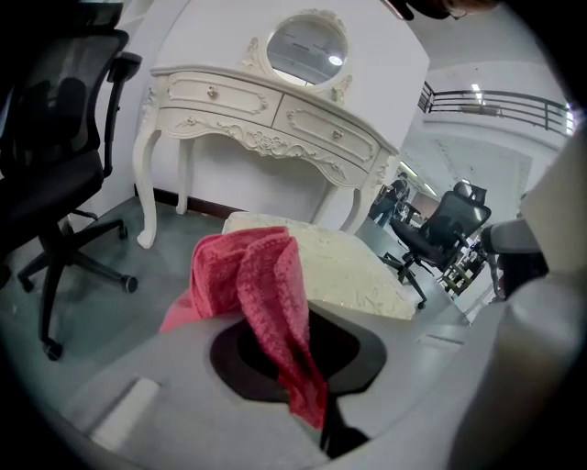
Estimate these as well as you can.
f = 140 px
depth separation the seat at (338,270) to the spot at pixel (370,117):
19in
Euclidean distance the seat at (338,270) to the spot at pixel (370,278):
3in
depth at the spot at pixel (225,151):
29in
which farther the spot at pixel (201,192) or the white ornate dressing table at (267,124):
The spot at pixel (201,192)
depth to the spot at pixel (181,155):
24in
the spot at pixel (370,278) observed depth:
9in
